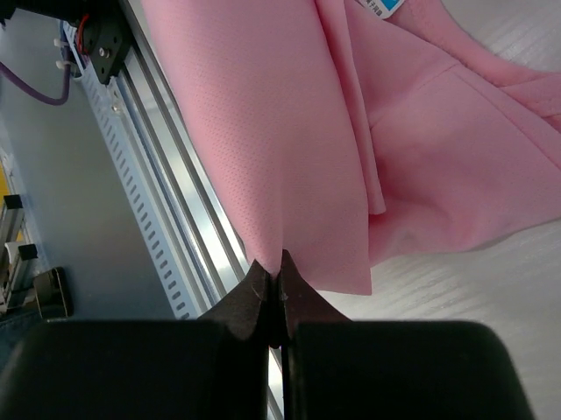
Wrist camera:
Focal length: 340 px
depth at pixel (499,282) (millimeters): 154
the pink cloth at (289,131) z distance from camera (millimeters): 142
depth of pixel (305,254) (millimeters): 150
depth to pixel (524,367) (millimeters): 152
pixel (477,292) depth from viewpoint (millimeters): 160
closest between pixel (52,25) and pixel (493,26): pixel (493,26)
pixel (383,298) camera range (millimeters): 192
